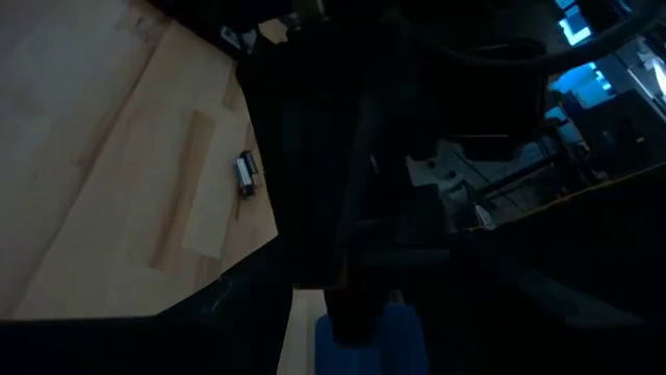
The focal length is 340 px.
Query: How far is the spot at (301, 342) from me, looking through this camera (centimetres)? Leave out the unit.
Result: 36.8
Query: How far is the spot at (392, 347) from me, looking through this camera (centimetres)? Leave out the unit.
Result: 42.9
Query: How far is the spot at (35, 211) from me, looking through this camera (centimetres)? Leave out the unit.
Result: 25.4
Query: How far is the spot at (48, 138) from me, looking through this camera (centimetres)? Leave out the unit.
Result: 28.1
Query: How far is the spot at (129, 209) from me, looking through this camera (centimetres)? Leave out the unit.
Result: 30.2
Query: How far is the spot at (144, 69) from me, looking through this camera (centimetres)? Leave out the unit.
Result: 37.5
